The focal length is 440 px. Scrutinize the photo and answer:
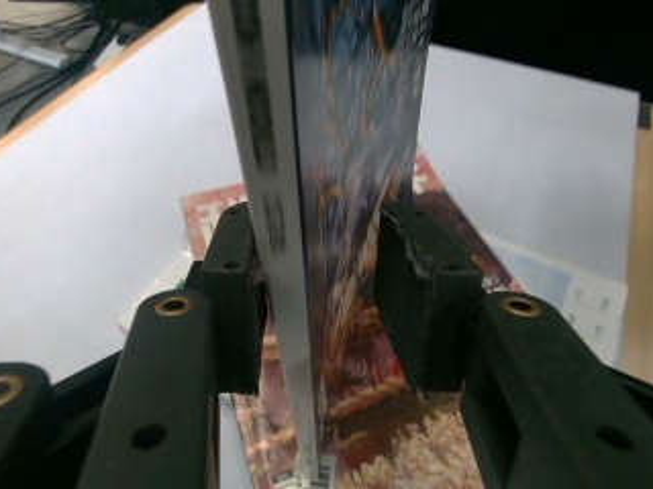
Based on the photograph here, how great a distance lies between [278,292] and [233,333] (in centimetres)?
1.1

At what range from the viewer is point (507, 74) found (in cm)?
47.5

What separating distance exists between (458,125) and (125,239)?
1.011 feet

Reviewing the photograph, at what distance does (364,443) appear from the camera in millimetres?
221

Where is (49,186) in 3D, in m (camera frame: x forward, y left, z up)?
(0.352, 0.231, 0.049)

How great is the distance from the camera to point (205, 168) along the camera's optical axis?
37.2 centimetres

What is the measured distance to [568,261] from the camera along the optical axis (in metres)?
0.329

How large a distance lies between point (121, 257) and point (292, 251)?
27.8 centimetres

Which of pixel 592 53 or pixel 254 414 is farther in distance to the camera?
pixel 592 53

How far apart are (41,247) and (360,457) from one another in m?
0.268

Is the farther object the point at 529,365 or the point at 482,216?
the point at 482,216

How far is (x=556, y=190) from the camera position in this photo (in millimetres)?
372

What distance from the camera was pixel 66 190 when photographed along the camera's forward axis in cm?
35.0

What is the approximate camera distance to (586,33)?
1066 millimetres

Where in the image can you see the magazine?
(311, 184)

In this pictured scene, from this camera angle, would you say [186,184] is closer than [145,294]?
No

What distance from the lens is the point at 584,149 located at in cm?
40.6

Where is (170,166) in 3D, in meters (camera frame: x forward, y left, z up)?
(0.371, 0.135, 0.068)
